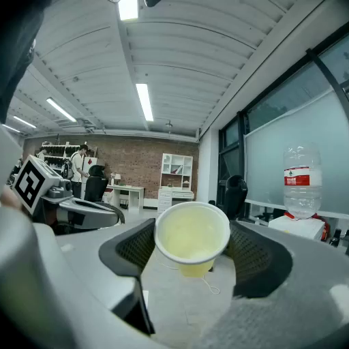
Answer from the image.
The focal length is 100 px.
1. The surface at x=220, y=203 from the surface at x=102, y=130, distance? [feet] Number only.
14
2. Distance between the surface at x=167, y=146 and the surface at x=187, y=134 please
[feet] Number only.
3
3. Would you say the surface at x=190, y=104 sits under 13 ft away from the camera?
Yep.
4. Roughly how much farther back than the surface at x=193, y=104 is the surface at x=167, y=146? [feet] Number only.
4
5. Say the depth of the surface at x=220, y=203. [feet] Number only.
8
